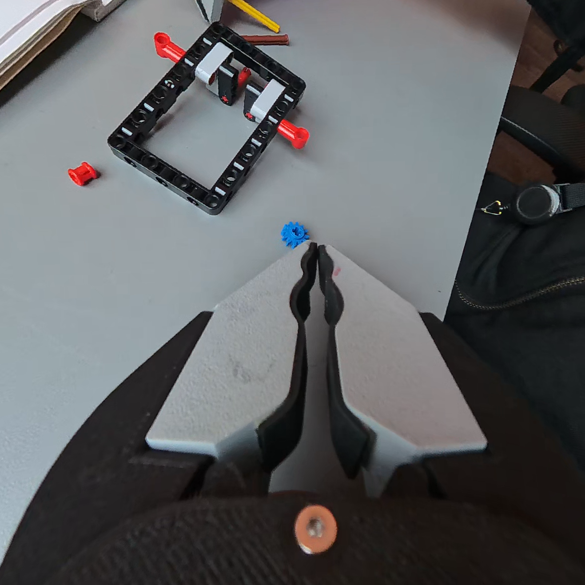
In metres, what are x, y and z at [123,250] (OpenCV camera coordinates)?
(-0.070, -0.019, 0.156)

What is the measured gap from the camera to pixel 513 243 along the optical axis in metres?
0.264

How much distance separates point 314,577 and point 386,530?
0.037 feet

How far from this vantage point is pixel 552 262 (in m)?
0.223

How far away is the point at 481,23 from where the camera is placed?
33.6 cm

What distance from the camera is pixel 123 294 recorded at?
15.0 centimetres

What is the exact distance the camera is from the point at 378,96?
24.5cm

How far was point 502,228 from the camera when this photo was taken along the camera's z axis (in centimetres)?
26.9

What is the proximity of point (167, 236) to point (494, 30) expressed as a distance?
1.302 ft

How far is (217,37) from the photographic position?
180 mm

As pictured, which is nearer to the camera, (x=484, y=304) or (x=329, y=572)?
(x=329, y=572)

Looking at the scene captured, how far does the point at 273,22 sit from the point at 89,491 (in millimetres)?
279

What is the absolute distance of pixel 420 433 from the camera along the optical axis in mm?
66

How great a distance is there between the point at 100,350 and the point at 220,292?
5.0 centimetres

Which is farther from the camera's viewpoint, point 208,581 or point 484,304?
point 484,304

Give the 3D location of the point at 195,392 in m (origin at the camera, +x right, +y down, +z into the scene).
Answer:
(-0.020, 0.020, 0.076)

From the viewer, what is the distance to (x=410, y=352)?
0.082m

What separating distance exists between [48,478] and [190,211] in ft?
0.419

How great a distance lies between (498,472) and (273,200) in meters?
0.157

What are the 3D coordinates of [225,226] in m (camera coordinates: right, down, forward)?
(-0.032, -0.033, 0.174)
